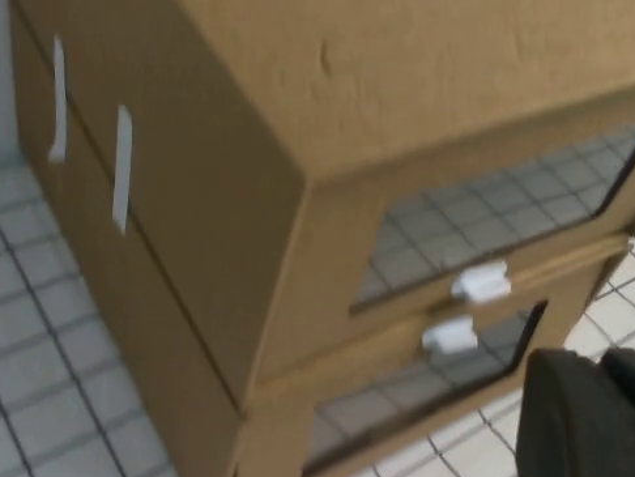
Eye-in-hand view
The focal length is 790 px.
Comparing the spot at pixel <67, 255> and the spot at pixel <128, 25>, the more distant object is the spot at pixel <67, 255>.
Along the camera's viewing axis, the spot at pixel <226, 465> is 40.2 centimetres out.
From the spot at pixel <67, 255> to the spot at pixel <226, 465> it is 24.2 centimetres.
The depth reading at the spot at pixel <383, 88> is 30.8 centimetres.
